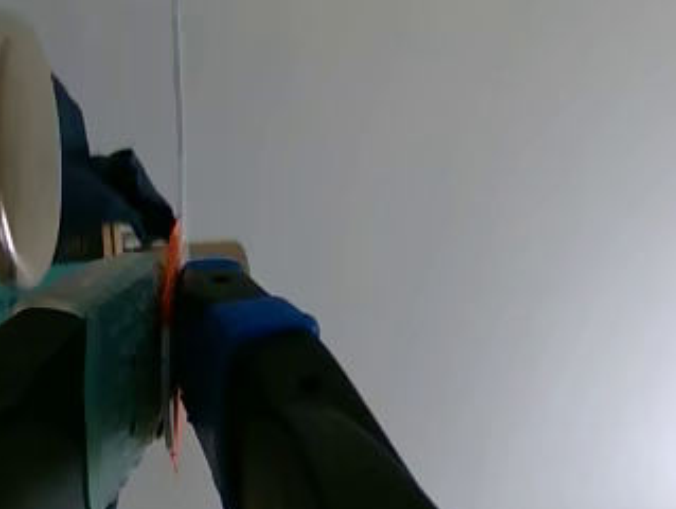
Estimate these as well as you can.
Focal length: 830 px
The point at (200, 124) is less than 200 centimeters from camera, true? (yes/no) Yes.
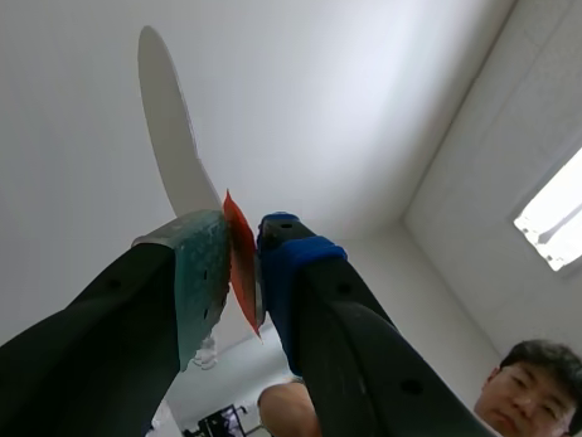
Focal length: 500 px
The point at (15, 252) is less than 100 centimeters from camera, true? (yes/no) No.
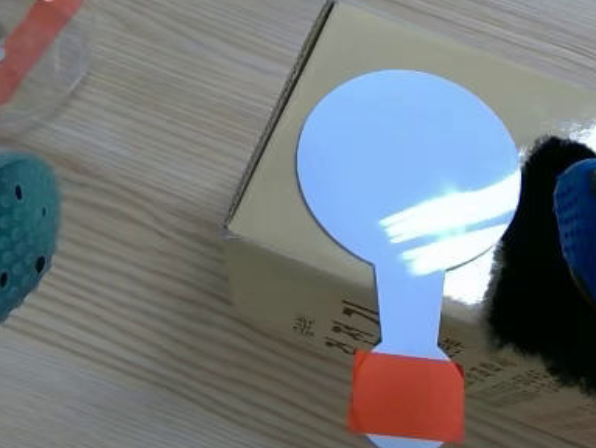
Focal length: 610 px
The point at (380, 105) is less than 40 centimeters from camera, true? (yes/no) Yes.
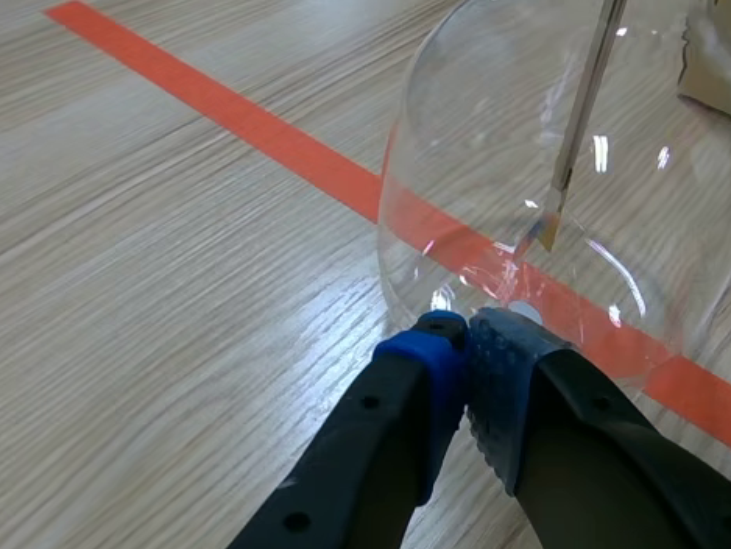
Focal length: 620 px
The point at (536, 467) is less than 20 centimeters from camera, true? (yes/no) Yes.
